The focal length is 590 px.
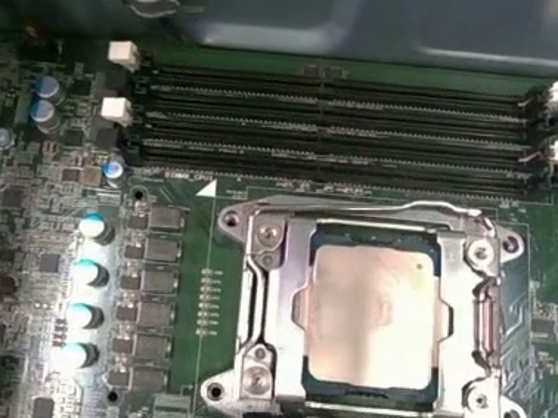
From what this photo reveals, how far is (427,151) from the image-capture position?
0.675ft

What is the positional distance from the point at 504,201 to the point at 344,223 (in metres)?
0.057

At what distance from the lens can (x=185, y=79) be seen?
0.203 m

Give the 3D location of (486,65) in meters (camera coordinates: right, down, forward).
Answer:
(0.073, -0.051, 0.213)

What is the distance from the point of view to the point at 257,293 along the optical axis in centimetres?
18.7

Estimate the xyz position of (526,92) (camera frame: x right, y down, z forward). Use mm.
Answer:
(86, -41, 210)

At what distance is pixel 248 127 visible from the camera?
201 mm

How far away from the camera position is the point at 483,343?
0.618ft

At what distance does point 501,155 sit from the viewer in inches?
8.10

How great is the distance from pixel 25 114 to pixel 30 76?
0.048ft

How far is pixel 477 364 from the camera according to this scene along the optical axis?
18.7cm

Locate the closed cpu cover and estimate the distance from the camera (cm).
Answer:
[287, 312], 18.5 cm

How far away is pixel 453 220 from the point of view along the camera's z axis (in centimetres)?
19.9

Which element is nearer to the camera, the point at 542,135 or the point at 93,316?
the point at 93,316

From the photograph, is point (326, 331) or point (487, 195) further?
point (487, 195)

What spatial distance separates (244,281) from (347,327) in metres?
0.035

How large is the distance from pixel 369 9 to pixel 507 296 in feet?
0.339
